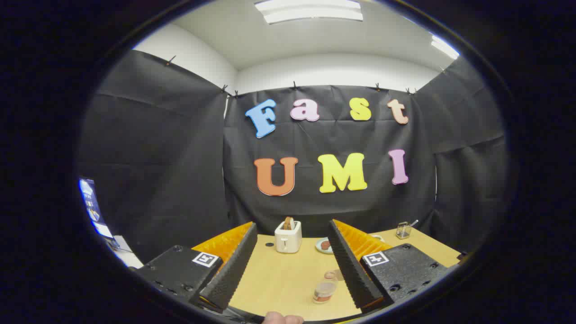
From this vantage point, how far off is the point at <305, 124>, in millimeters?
It's about 1055 millimeters away.
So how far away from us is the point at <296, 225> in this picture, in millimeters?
849 millimeters from the camera.
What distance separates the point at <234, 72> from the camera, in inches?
57.4 inches or so.
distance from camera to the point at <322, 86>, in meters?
1.063 meters or so.
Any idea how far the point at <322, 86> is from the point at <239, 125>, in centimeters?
About 80.2 centimeters.
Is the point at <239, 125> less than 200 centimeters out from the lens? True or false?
true
